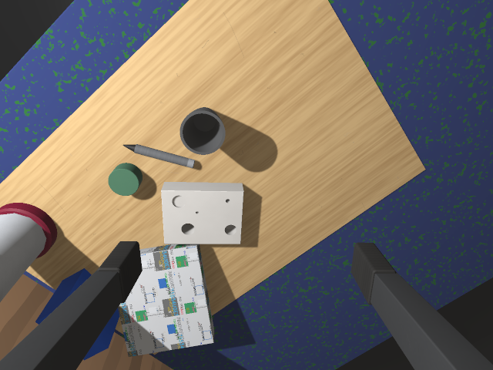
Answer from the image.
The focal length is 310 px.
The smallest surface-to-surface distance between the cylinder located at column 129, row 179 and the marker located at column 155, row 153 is 20 millimeters.
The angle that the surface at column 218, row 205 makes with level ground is 0°.
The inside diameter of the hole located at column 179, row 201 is 20 millimeters.
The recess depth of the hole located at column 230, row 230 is 16 millimeters.
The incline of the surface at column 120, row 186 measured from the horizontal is 0°.
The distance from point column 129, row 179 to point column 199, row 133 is 115 millimeters.
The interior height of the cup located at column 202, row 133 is 66 millimeters.
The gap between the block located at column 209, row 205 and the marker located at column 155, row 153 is 25 millimeters.
